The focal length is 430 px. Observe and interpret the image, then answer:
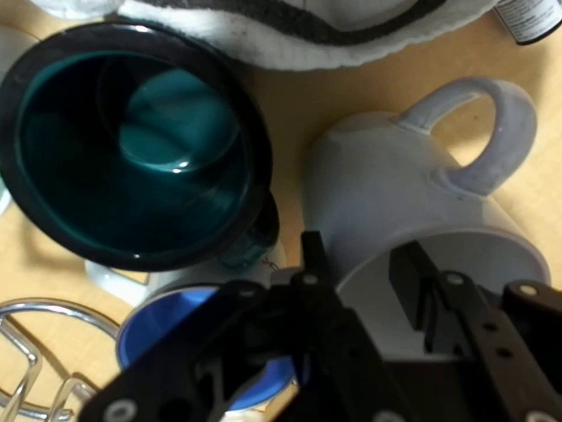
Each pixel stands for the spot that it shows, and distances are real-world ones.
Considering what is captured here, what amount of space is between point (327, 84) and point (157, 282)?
5.66 inches

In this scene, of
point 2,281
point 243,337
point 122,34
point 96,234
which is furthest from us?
point 2,281

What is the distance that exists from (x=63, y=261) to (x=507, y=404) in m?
0.283

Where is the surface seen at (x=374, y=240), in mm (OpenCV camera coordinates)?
(31, 10, 143)

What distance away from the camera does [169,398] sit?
0.271 ft

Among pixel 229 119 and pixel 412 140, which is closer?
pixel 412 140

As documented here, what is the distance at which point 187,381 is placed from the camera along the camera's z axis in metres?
0.087

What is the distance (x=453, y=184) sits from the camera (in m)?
0.156

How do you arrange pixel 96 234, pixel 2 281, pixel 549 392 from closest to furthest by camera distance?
pixel 549 392, pixel 96 234, pixel 2 281

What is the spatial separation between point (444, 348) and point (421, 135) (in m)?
0.119

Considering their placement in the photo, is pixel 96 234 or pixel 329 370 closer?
pixel 329 370

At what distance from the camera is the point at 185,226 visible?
7.29 inches

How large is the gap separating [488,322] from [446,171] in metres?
0.076

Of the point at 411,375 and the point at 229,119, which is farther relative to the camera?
the point at 229,119

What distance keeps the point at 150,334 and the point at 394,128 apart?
17.3cm

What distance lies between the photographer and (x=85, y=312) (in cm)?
30.2

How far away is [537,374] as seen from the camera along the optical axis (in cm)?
8.1

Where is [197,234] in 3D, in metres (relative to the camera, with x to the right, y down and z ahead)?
(-0.034, 0.010, 0.177)

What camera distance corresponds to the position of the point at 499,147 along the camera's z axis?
14.4 cm

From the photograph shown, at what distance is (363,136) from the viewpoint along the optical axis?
20.6cm

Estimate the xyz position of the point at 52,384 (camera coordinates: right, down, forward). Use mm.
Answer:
(-183, 139, 343)

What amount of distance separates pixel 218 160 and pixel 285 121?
5.0cm

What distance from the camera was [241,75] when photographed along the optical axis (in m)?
0.240
